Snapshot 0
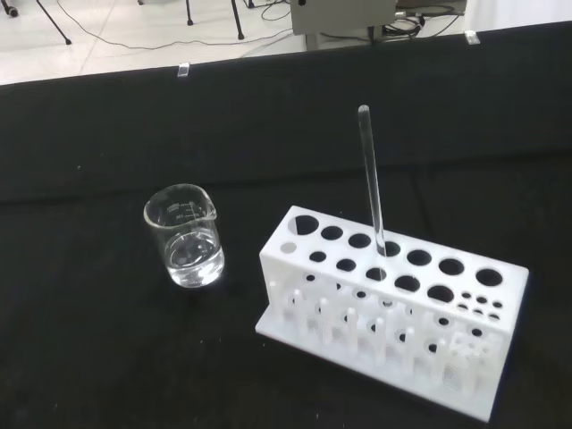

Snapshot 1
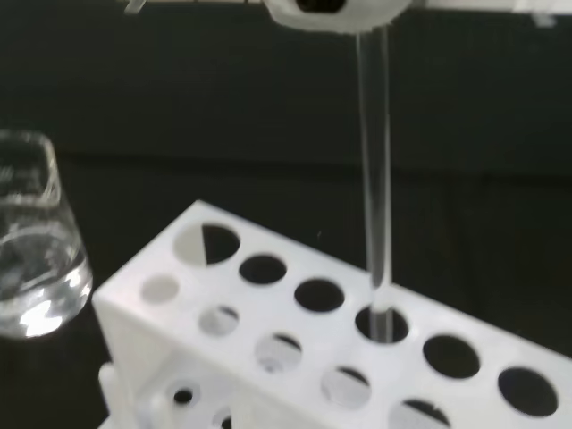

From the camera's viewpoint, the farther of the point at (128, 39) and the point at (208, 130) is the point at (128, 39).
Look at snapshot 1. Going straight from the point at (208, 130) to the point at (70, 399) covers 10.3 inches.
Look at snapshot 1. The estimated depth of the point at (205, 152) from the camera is 18.0 inches.
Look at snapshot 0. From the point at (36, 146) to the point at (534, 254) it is 28.0 inches.
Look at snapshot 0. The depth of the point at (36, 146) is 33.2 inches.
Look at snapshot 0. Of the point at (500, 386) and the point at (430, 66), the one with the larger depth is the point at (430, 66).
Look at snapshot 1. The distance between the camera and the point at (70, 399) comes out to 11.4 inches.
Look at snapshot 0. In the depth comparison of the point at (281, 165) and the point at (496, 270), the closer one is the point at (496, 270).
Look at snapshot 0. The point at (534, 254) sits 23.3 inches from the camera.
